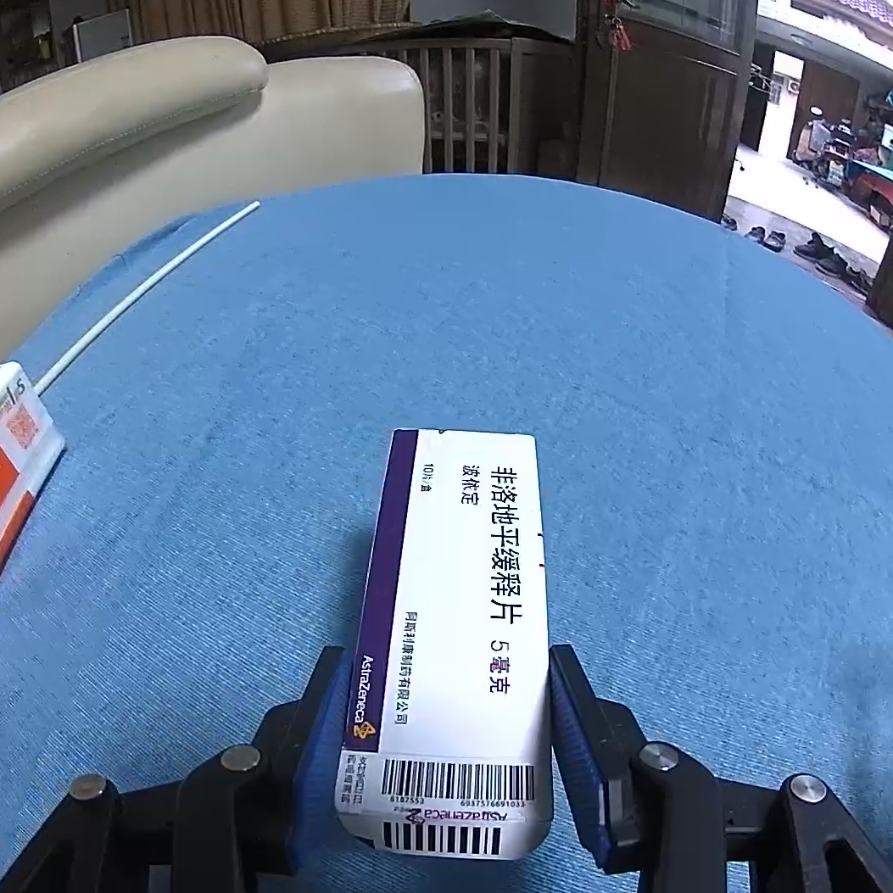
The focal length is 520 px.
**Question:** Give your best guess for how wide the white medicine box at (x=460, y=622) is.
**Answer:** 4.5 cm

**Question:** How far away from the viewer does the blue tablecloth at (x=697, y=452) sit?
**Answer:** 24.3 cm

